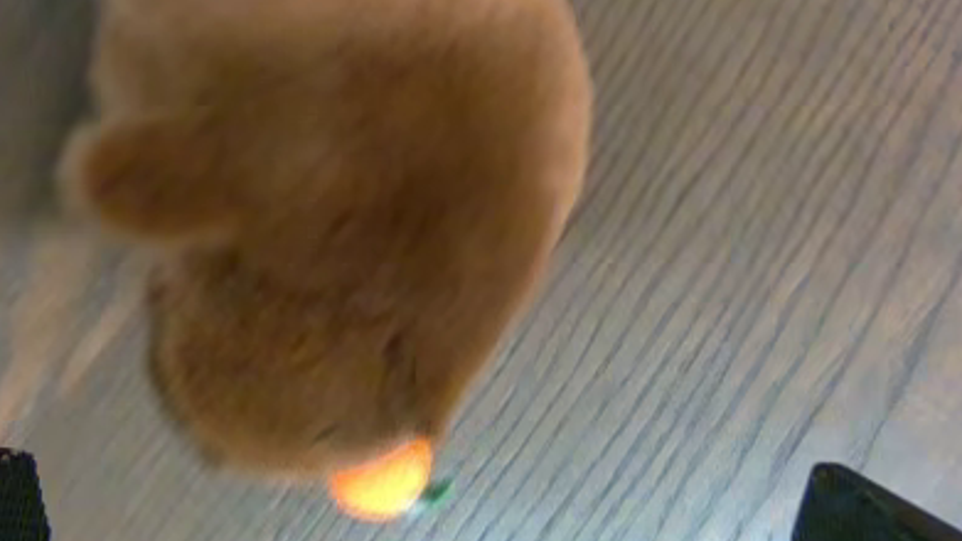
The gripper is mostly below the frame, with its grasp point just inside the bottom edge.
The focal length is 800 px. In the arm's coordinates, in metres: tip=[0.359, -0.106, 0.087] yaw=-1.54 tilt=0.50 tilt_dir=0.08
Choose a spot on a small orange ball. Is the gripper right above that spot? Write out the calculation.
Small orange ball: pixel (375, 490)
Spot straight below the gripper: (416, 448)
Offset right in the picture ≈ -0.009 m
Offset up in the picture ≈ -0.013 m
Picture right, in the arm's axes = (cos(yaw), sin(yaw)) = (cos(-1.54), sin(-1.54)) = (0.031, -1.000)
Picture up, in the arm's axes = (-sin(yaw), cos(yaw)) = (1.000, 0.031)
Move = offset right × picture right + offset up × picture up = -0.009 × (0.031, -1.000) + (-0.013) × (1.000, 0.031) = (-0.013, 0.009) m
Target = tip + move = (0.359, -0.106) + (-0.013, 0.009) = (0.346, -0.097) m
Length of the move = √((-0.013)² + 0.009²) = 0.016 m
Lined up (within 0.02 m)? 0.016 < 0.02, so yes
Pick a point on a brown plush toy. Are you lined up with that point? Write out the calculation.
Brown plush toy: pixel (330, 146)
Spot straight below the gripper: (416, 448)
Offset right in the picture ≈ -0.012 m
Offset up in the picture ≈ 0.049 m
Picture right, in the arm's axes = (cos(yaw), sin(yaw)) = (cos(-1.54), sin(-1.54)) = (0.031, -1.000)
Picture up, in the arm's axes = (-sin(yaw), cos(yaw)) = (1.000, 0.031)
Move = offset right × picture right + offset up × picture up = -0.012 × (0.031, -1.000) + 0.049 × (1.000, 0.031) = (0.049, 0.014) m
Target = tip + move = (0.359, -0.106) + (0.049, 0.014) = (0.408, -0.092) m
Length of the move = √(0.049² + 0.014²) = 0.051 m
Lined up (within 0.02 m)? 0.051 ≥ 0.02, so no
